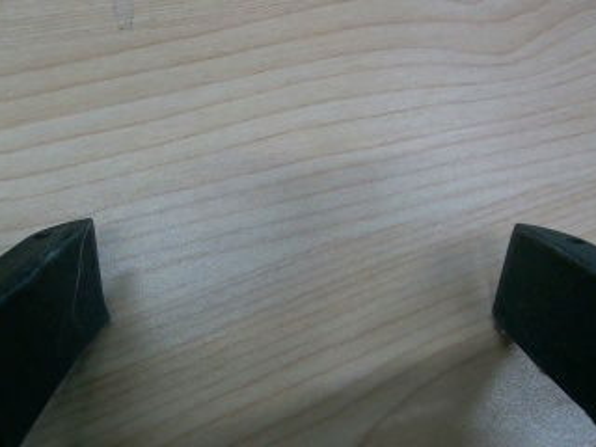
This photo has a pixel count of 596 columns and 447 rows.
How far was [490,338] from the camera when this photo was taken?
103 mm

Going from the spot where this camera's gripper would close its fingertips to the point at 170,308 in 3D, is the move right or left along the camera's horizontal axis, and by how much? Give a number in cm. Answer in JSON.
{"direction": "left", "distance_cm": 3.1}

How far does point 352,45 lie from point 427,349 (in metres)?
0.098

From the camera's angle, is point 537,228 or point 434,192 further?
point 434,192

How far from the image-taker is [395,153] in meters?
0.121

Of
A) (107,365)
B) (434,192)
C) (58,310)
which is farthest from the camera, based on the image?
(434,192)

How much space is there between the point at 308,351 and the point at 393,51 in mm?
101

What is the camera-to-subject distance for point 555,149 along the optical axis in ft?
0.415

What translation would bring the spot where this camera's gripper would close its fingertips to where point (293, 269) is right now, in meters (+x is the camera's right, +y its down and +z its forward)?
(0.000, 0.004, -0.009)

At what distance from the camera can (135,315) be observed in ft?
0.316

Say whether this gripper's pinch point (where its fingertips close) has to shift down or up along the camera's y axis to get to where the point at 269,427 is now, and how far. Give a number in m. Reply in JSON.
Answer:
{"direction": "down", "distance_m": 0.038}

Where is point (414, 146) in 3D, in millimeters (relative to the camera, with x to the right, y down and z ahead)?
(34, -23, 123)

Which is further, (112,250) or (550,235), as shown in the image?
(112,250)

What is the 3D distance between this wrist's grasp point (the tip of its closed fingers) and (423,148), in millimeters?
49

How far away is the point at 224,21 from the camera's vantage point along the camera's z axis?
13.8 cm

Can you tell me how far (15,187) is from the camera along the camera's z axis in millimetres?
107

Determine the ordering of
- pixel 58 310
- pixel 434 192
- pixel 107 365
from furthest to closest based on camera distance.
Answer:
pixel 434 192, pixel 107 365, pixel 58 310

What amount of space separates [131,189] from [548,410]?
4.62 inches

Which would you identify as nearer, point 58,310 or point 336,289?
point 58,310

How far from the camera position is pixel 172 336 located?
95 millimetres

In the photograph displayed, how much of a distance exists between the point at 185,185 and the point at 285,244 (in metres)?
0.033

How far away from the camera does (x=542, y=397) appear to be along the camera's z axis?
0.099 meters

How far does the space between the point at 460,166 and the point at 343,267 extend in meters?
0.047

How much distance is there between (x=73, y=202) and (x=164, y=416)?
0.202 ft

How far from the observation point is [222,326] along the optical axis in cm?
9.7

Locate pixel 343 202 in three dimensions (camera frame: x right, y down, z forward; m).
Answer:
(0.012, -0.006, 0.114)

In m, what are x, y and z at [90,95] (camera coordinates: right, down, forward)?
(-0.065, -0.040, 0.121)
